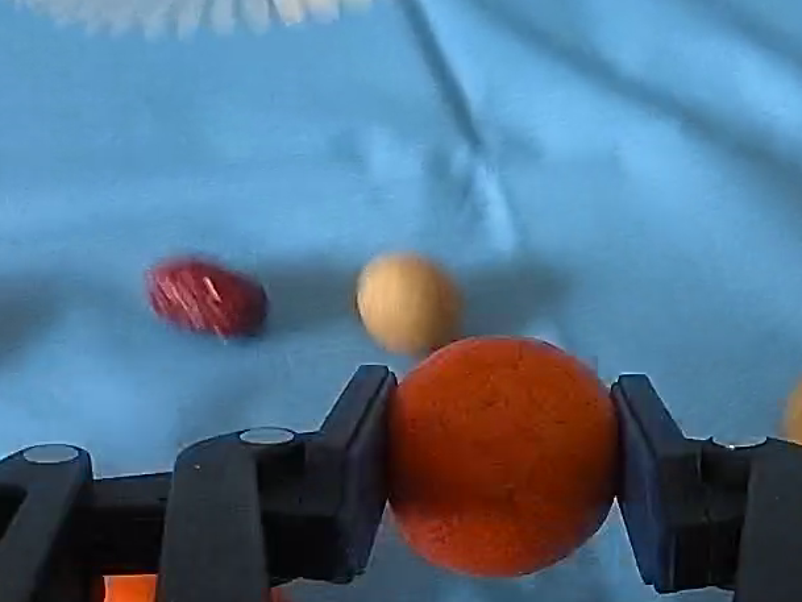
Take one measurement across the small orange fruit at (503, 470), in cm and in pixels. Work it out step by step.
Physical size ≈ 3.1 cm
Endpoints: (503, 339), (503, 576)
Apparent size = 576 - 339 = 237 px
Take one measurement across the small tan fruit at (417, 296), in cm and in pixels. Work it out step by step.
Physical size ≈ 2.5 cm
Endpoints: (363, 324), (454, 279)
Apparent size = √((454 - 363)² + (324 - 279)²) = 102 px
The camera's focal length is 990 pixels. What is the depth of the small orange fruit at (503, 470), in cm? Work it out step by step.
Distance = focal length × physical size / apparent size = 990 × 3.1 / 237 = 12.9 cm
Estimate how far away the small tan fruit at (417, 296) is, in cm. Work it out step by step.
Distance = focal length × physical size / apparent size = 990 × 2.5 / 102 = 24.3 cm
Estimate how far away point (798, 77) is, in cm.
35.0
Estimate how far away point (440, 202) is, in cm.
29.0
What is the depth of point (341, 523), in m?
0.09
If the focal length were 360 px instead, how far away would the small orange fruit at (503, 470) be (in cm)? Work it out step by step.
Distance = focal length × physical size / apparent size = 360 × 3.1 / 237 = 4.7 cm
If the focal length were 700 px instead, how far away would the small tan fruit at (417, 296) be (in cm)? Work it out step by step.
Distance = focal length × physical size / apparent size = 700 × 2.5 / 102 = 17.2 cm
